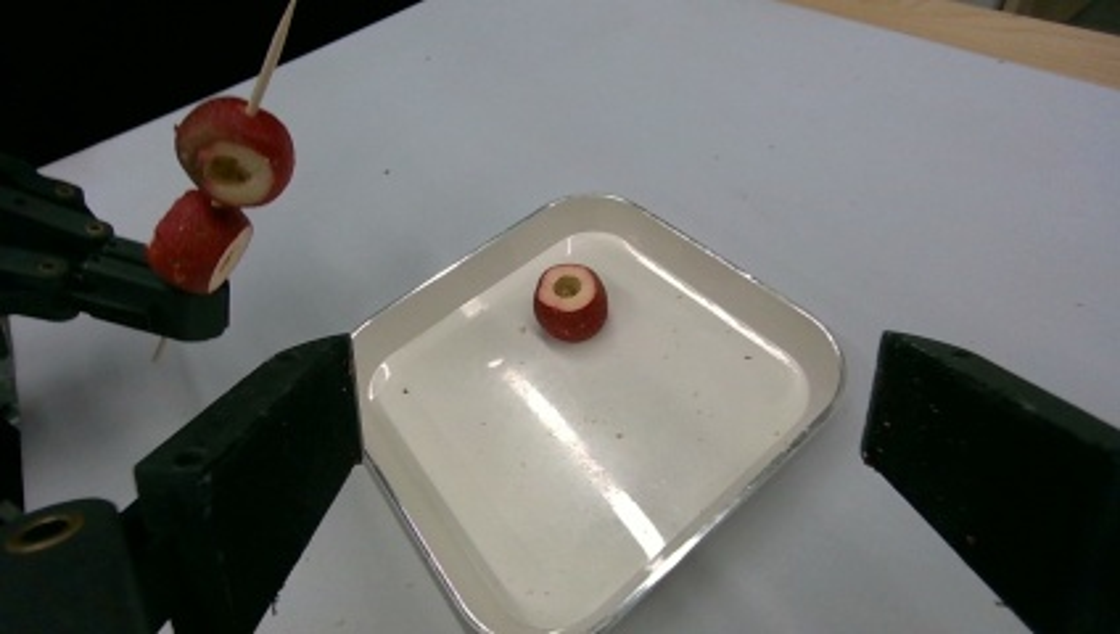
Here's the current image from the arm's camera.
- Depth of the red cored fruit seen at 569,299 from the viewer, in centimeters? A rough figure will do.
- 22 cm
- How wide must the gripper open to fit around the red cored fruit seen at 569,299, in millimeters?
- 28 mm
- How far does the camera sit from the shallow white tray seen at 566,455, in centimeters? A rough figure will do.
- 20 cm
